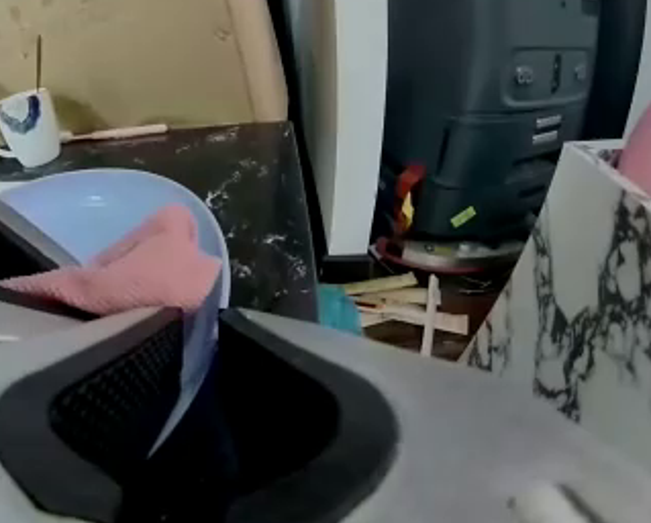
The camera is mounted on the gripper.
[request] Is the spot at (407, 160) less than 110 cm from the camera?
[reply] Yes.
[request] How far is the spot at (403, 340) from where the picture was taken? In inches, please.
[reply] 33.6 in.
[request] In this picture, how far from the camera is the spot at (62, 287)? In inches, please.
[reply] 3.5 in.
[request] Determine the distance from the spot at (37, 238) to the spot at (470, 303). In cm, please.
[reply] 98.8 cm.
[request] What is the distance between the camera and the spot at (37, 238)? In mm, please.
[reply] 103 mm.
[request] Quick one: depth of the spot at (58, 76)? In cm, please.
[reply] 24.2 cm.
